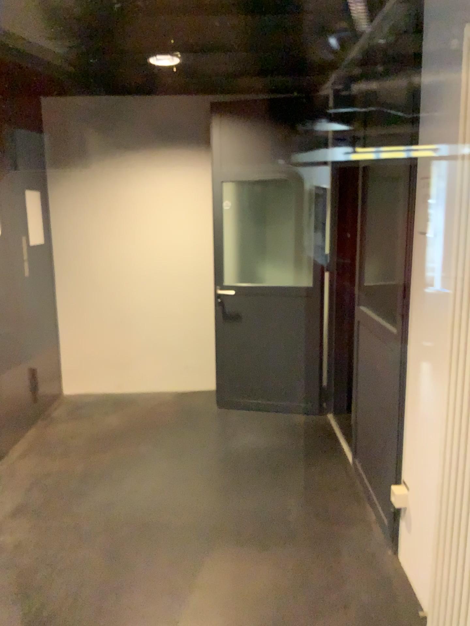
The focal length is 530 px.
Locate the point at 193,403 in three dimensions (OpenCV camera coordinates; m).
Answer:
(-0.35, 0.83, 4.49)

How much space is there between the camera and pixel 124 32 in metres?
2.86

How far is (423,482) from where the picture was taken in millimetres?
1998

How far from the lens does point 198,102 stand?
14.4 feet

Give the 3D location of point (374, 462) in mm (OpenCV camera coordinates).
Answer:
(724, 804, 2713)

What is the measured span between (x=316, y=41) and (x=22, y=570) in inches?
123

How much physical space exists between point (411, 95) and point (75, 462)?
291 cm

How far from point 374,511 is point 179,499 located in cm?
107

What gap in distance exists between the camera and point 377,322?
2.75m

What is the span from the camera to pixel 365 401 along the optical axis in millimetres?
2986

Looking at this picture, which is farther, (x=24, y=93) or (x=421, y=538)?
(x=24, y=93)

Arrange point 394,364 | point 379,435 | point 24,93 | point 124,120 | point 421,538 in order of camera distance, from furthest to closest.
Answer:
point 124,120
point 24,93
point 379,435
point 394,364
point 421,538

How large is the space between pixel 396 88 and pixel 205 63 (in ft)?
5.10

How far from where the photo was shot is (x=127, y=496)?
10.00 ft

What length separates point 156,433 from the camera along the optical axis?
12.7ft

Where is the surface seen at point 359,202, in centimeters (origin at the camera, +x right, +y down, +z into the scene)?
(73, -60, 304)

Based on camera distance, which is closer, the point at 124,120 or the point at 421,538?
the point at 421,538

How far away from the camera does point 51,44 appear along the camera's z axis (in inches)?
118

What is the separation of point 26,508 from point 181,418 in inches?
57.0

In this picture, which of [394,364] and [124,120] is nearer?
[394,364]

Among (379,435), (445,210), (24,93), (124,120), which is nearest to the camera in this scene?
(445,210)

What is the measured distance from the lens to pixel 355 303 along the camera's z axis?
322cm

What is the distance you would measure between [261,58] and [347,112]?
0.67m
